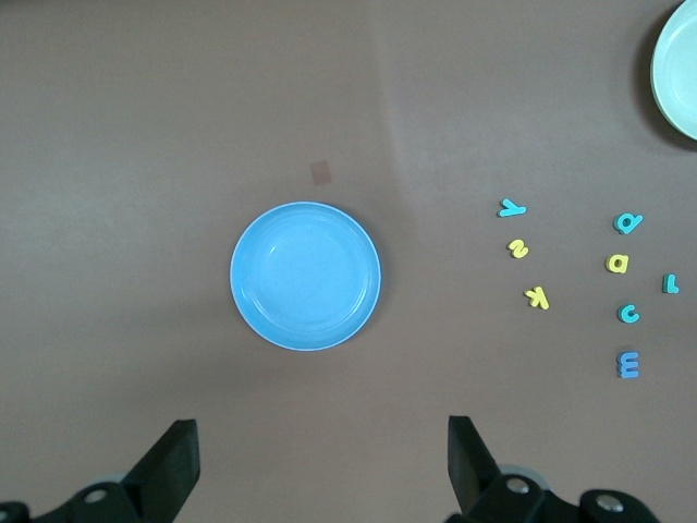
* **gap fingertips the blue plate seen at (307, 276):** 416mm.
